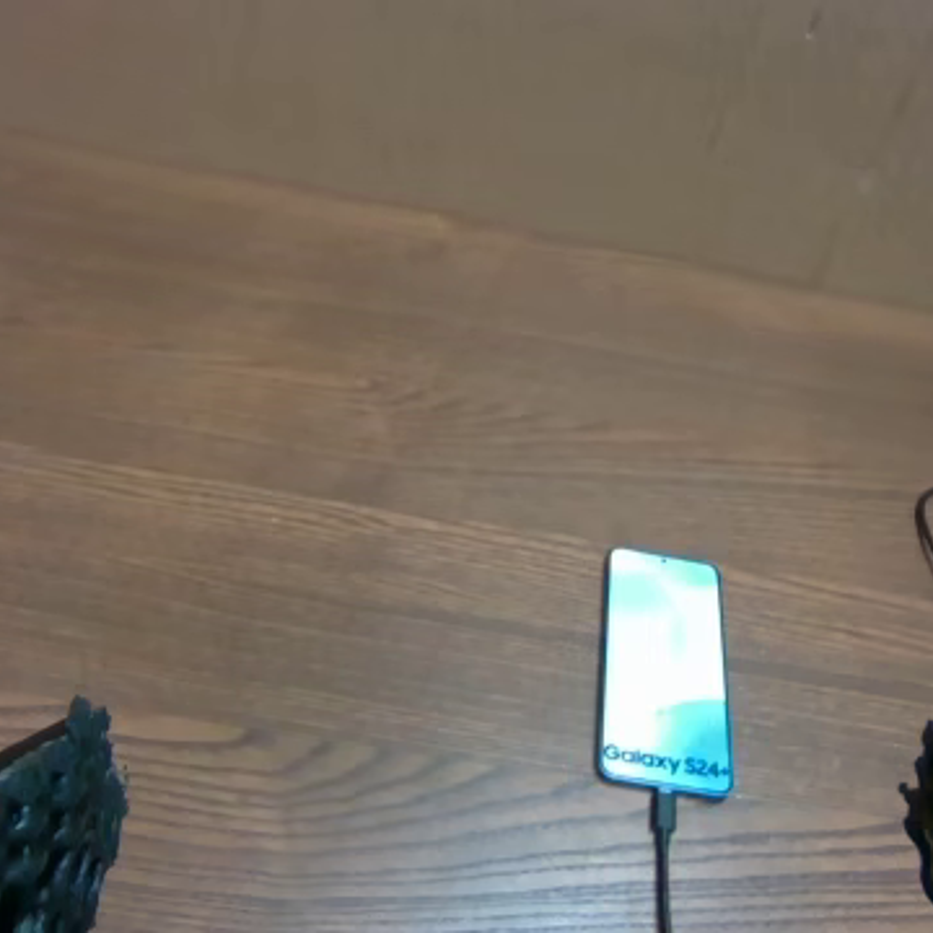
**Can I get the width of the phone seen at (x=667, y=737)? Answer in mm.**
~75 mm.

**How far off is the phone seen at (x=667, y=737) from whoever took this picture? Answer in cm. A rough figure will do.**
~47 cm.

